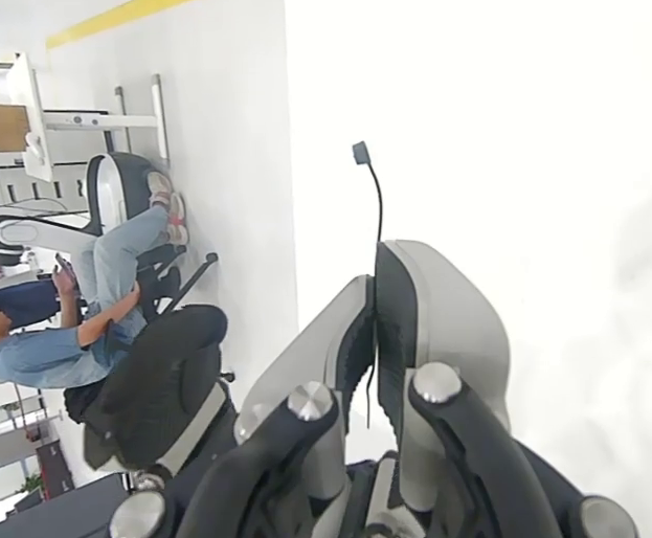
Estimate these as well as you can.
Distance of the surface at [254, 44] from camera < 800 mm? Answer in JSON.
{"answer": false}
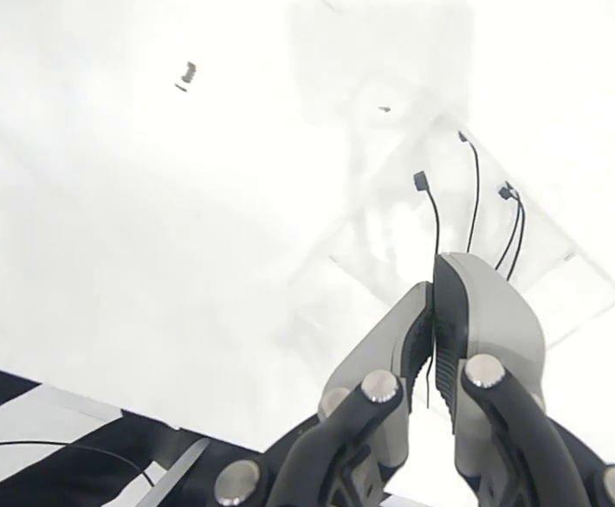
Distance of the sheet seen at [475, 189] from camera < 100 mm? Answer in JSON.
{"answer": false}
